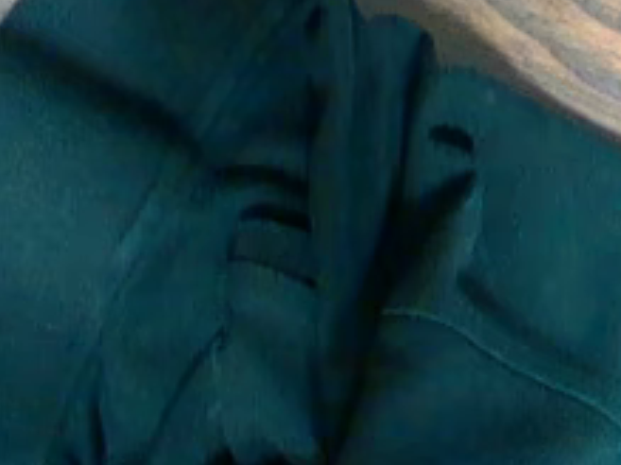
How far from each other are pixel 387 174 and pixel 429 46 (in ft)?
0.131

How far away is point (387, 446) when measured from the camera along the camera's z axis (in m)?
0.269

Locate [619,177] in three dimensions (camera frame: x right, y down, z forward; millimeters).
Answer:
(99, -18, 297)

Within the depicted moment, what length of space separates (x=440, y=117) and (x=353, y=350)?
0.074 metres

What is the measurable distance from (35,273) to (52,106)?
0.047 meters

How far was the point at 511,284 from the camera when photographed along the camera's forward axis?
291 mm

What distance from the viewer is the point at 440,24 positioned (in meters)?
0.286

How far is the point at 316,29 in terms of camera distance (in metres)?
0.258

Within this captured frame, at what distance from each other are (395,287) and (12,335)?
0.358 feet

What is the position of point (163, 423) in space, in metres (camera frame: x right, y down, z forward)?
(-0.043, 0.054, 0.272)

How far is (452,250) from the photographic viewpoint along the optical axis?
271mm

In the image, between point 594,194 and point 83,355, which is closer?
point 83,355

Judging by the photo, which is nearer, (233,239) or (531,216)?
(233,239)

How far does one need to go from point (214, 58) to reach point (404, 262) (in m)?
0.081

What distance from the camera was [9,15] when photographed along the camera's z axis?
0.258m

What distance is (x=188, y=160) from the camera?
260 millimetres

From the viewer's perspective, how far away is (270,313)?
10.26 inches

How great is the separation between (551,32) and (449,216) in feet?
0.242

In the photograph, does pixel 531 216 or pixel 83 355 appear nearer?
pixel 83 355

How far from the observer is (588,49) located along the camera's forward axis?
11.63 inches

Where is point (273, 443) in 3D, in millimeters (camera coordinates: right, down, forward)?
(-11, 60, 271)
